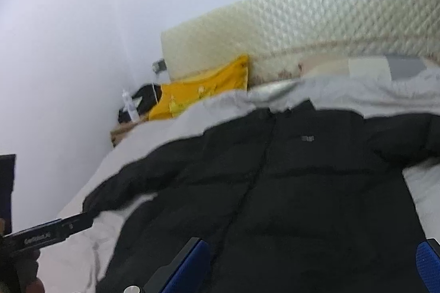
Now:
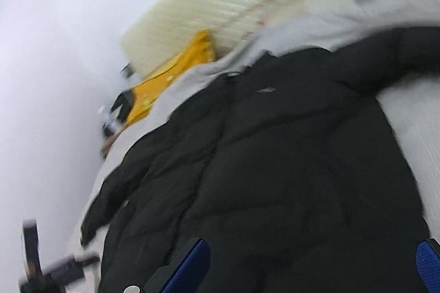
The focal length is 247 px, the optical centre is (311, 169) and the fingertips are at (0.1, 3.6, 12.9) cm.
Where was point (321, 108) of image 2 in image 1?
[358, 170]
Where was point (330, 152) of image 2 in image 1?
[364, 206]
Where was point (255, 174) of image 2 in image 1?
[302, 209]
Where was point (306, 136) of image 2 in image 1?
[344, 189]
